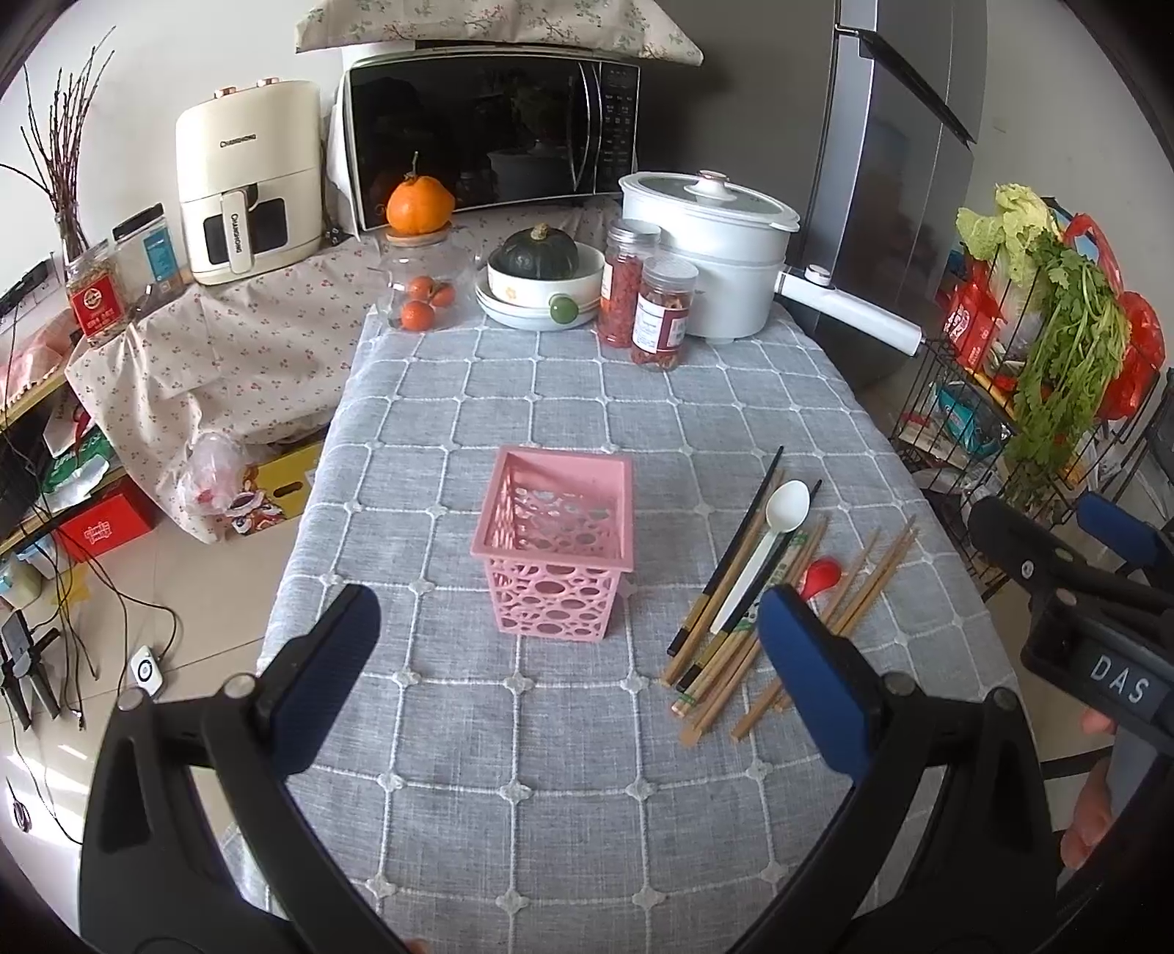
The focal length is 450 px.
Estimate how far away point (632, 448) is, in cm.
39.9
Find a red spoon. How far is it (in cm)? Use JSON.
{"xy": [825, 571], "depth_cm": 29.7}
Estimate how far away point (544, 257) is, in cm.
48.7
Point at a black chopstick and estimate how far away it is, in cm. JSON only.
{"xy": [727, 558], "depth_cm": 31.2}
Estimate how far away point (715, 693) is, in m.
0.238
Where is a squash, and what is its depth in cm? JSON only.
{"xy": [544, 253], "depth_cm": 48.6}
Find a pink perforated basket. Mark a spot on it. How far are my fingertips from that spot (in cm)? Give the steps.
Where the fingertips would meet: pixel (566, 579), depth ≈ 13.1 cm
Pink perforated basket: pixel (552, 538), depth ≈ 30.1 cm
Forward = object depth − fingertip depth = 30.1 − 13.1 = 17.0 cm
Right of the fingertips ≈ -1.0 cm
Down from the fingertips ≈ 1.6 cm
Total distance = √(forward² + right² + down²) = √(17.0² + (-1.0)² + 1.6²) = 17.1 cm
